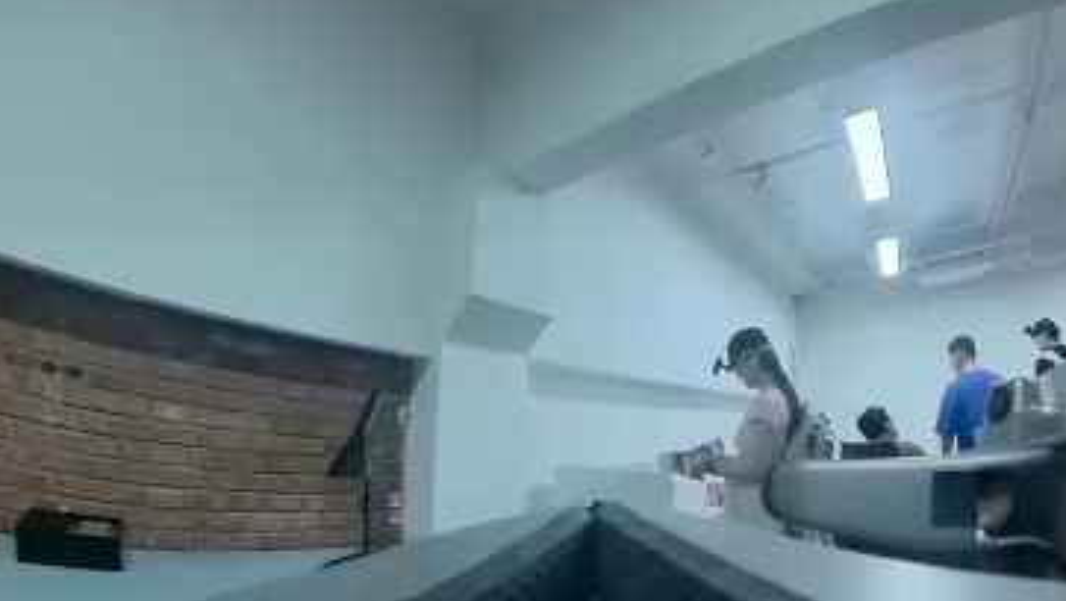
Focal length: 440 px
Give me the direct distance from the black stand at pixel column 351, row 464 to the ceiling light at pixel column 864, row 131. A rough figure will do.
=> 2.99 m.
